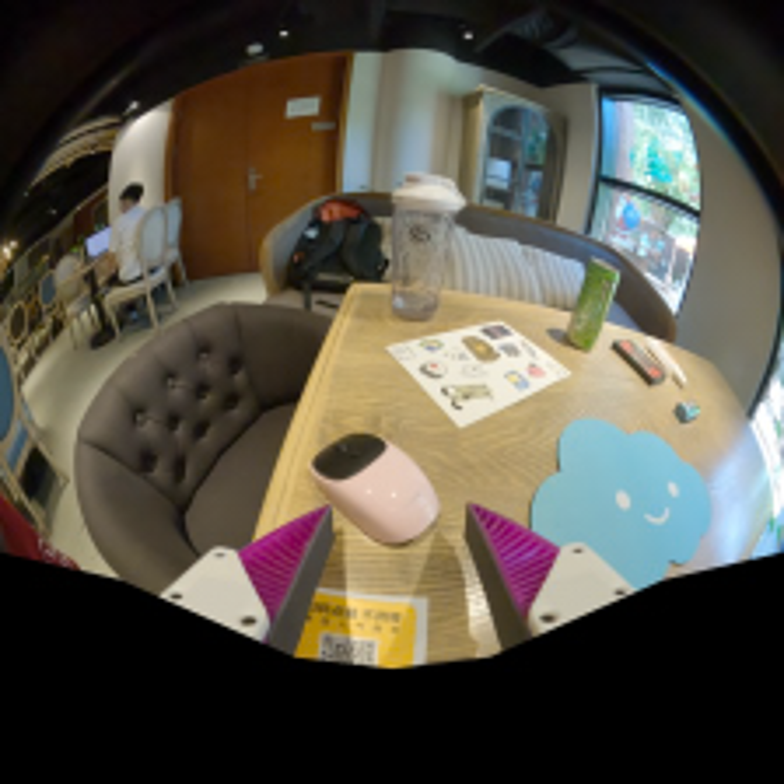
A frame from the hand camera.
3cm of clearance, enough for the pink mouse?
Nope.
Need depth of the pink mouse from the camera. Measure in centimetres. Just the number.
20.4
